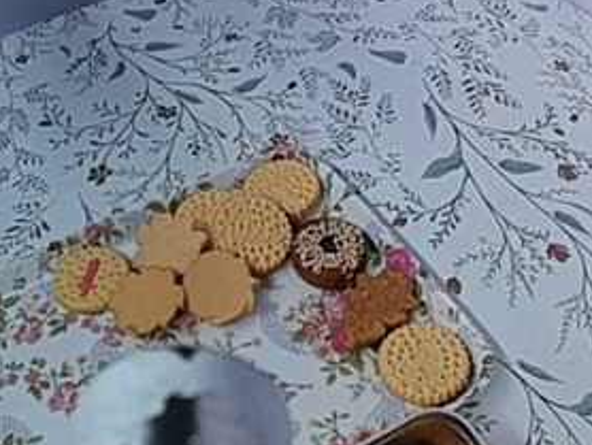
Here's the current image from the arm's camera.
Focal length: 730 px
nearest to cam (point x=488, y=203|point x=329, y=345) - Point x=329, y=345
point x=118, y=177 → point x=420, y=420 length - 274 millimetres
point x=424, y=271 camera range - 405 millimetres
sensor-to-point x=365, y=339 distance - 376 millimetres
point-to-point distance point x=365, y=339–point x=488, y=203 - 142 millimetres
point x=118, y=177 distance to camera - 483 millimetres
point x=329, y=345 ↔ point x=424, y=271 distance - 69 millimetres
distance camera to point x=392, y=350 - 372 millimetres
